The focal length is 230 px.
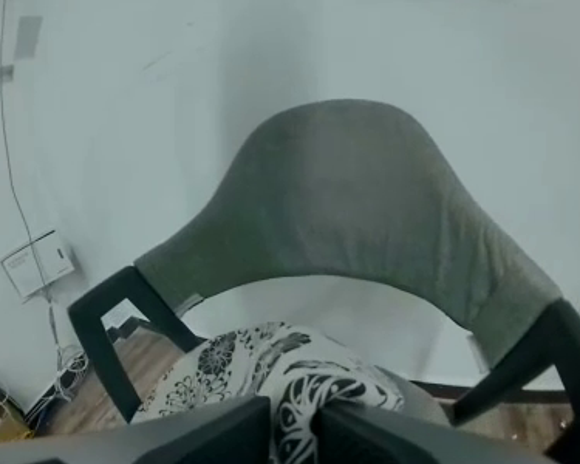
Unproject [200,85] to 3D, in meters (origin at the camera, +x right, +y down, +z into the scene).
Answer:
(-0.193, -0.331, 0.482)

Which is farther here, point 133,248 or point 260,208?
point 133,248

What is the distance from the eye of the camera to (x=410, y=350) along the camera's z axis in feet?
1.73

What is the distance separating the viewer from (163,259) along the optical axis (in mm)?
324

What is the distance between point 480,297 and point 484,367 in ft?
0.26

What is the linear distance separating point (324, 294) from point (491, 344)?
0.40 meters

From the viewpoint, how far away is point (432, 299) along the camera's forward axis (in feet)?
0.91

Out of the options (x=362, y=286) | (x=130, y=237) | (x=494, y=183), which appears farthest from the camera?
(x=130, y=237)

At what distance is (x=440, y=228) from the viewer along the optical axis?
0.27 m

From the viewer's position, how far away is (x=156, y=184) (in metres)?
0.62

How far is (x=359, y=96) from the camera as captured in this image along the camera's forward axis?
0.39m

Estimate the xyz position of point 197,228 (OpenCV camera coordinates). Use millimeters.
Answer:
(-145, -9, 356)

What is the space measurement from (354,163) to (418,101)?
0.18 meters

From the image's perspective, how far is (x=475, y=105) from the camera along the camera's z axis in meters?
0.32

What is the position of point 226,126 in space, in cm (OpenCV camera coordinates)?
(-13.4, -23.3, 49.6)

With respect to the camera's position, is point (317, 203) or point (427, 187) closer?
point (427, 187)

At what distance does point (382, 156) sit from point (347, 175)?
55mm

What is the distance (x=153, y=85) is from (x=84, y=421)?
123.0 centimetres

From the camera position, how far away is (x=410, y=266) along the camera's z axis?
30.1cm

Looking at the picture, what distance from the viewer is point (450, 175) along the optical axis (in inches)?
10.42

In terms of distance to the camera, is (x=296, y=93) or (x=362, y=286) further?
(x=362, y=286)

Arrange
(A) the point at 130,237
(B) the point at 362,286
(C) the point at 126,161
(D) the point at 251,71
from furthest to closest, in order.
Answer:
(A) the point at 130,237
(C) the point at 126,161
(B) the point at 362,286
(D) the point at 251,71

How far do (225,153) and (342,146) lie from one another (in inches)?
11.56
